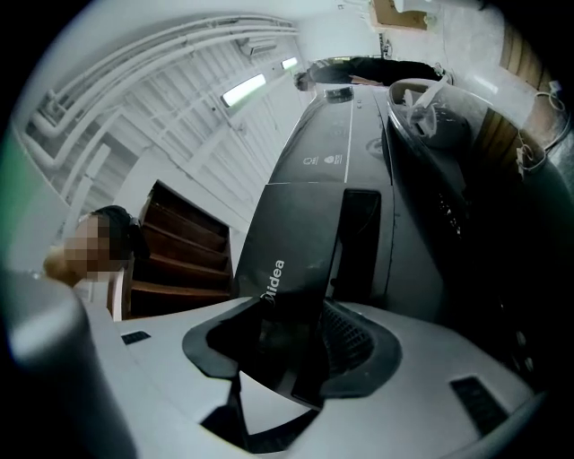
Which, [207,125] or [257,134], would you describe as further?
[257,134]

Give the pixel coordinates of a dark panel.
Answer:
(305, 241)

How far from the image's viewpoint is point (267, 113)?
257.9 cm

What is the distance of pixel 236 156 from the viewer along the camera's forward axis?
7.040 ft

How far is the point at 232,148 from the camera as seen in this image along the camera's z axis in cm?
202.9

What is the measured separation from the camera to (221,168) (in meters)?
1.932

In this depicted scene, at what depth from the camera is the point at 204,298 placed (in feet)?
4.066

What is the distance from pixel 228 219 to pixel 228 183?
0.652 metres

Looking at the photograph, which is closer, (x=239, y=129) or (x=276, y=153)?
(x=239, y=129)

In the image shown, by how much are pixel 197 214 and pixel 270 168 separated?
2124mm

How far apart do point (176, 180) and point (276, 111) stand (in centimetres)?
315.6

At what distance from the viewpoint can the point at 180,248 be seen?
124.9cm

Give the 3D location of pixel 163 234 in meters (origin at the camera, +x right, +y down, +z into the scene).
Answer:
(-1.253, 0.044, 1.059)

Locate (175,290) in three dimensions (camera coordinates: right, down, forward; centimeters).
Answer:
(-109.4, 57.3, 100.3)

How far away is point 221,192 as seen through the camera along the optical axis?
80.80 inches

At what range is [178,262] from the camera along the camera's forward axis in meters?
1.167

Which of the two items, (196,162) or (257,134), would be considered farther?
(257,134)

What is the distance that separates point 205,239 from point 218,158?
4.167 feet
